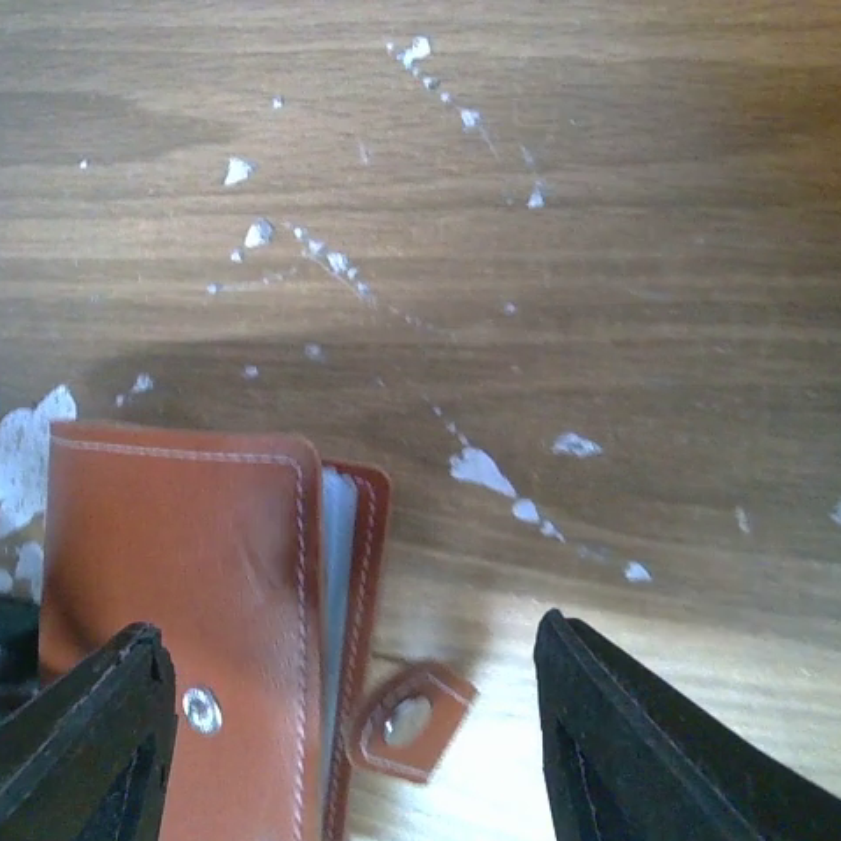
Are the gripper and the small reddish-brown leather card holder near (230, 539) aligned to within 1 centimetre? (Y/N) N
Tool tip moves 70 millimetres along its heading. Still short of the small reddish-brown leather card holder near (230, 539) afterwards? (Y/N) N
